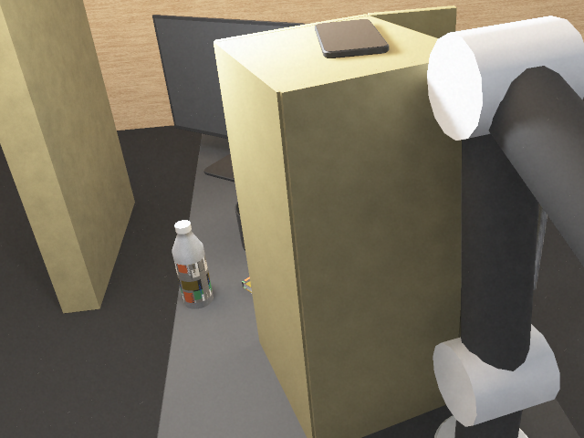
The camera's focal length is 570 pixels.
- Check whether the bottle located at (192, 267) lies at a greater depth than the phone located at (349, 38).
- yes
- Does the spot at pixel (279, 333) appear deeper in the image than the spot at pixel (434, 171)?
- yes
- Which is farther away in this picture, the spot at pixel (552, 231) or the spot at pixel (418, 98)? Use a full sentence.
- Given the spot at pixel (552, 231) and the spot at pixel (418, 98), the farther one from the lens is the spot at pixel (552, 231).
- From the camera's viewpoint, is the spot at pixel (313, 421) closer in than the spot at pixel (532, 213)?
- no
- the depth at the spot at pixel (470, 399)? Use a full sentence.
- From where the picture was taken, the spot at pixel (470, 399) is about 26.1 inches away.
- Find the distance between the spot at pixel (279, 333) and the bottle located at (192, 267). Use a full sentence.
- The bottle located at (192, 267) lies at a distance from the spot at pixel (279, 333) of about 12.3 inches.
